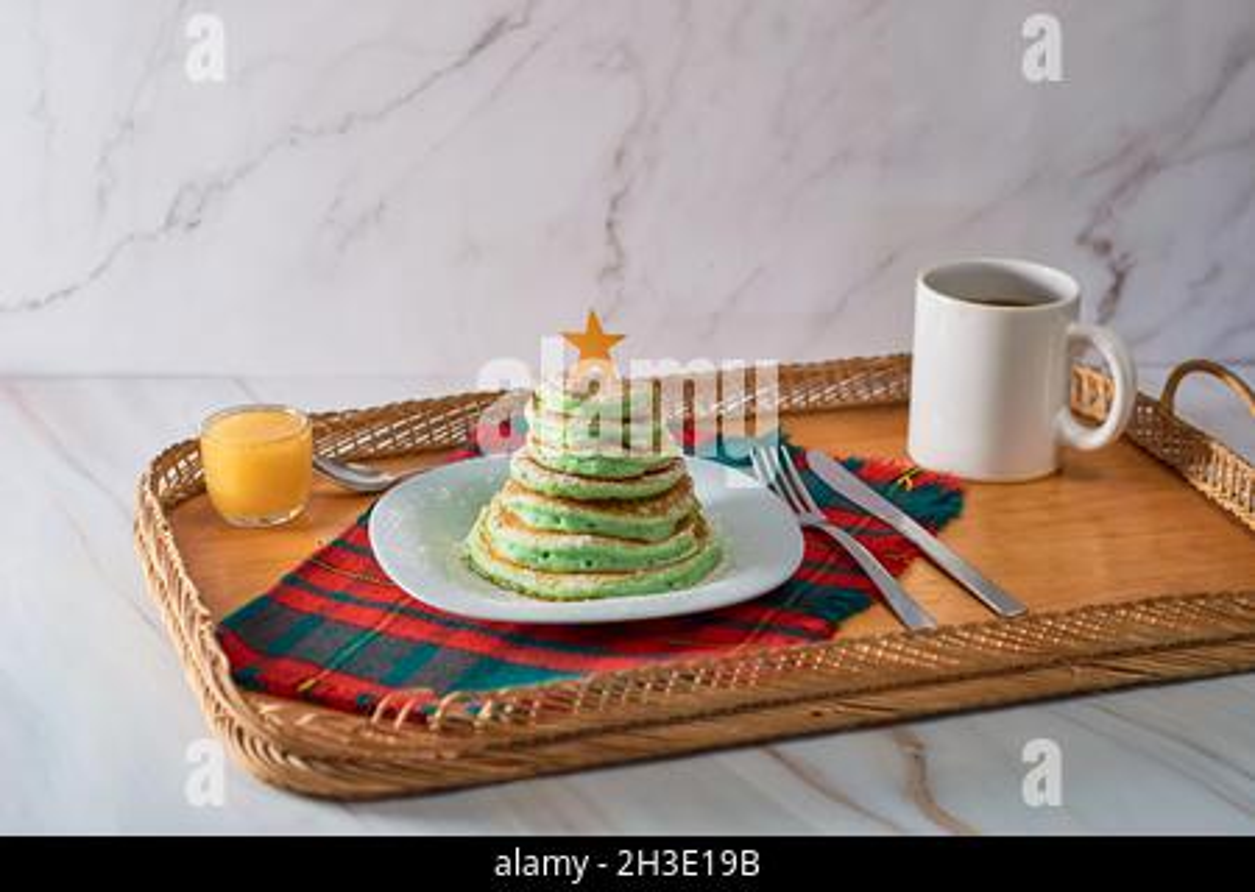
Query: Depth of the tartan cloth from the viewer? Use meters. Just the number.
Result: 1.26
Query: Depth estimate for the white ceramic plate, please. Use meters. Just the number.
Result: 1.39
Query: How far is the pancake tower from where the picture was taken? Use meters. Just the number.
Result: 1.32
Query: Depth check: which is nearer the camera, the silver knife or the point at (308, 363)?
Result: silver knife
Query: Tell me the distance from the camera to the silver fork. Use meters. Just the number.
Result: 1.39
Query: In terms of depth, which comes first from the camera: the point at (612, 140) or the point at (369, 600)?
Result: point at (369, 600)
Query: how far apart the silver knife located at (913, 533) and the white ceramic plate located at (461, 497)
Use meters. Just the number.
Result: 0.22
